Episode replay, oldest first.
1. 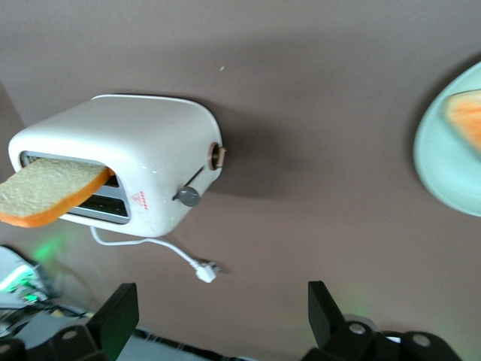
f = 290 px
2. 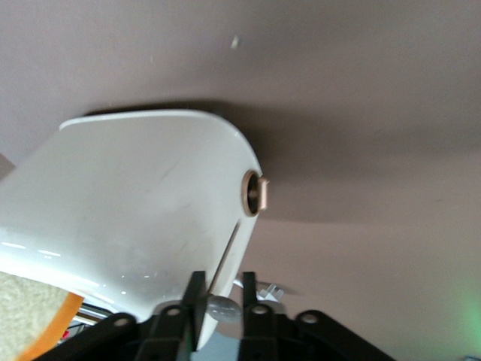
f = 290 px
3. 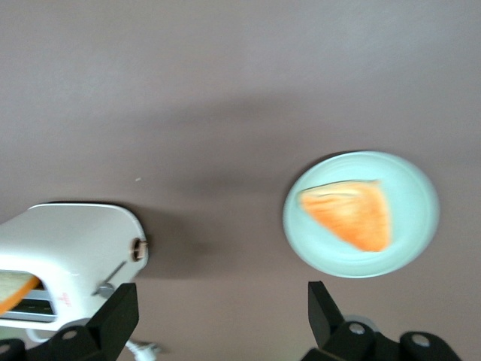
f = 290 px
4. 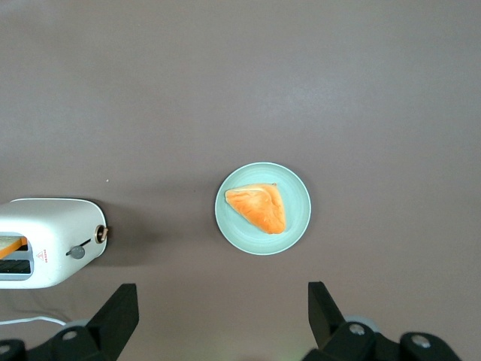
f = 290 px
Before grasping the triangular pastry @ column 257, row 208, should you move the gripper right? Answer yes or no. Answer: yes
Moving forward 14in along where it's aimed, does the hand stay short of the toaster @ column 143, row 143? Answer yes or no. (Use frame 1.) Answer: no
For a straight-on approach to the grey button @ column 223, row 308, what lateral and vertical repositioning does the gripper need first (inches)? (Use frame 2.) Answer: left 0.1in and down 1.0in
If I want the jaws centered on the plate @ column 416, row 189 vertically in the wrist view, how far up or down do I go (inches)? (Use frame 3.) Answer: up 0.4in
